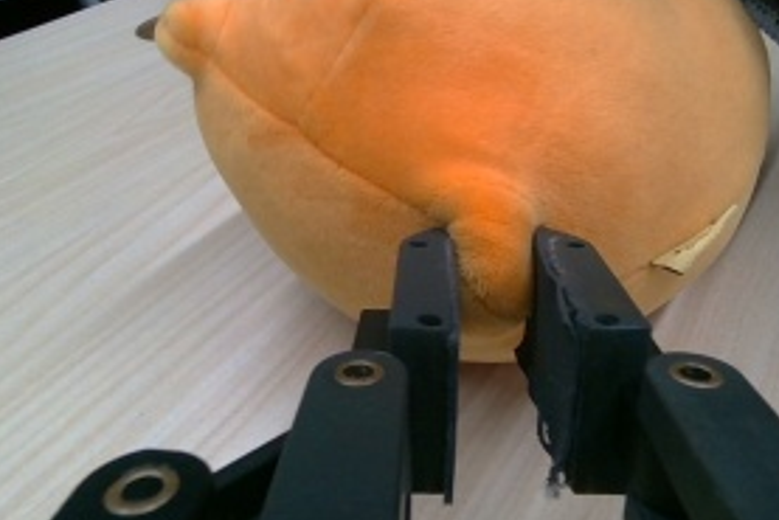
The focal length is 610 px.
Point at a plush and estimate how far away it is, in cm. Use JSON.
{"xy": [482, 74], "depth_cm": 9.9}
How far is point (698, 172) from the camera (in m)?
0.113
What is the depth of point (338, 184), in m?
0.107
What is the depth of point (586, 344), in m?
0.073
